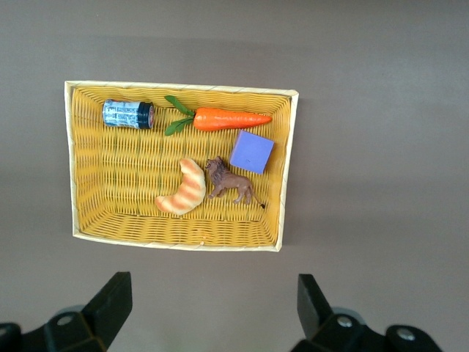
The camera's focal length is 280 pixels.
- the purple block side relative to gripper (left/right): right
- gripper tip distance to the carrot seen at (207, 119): 15 in
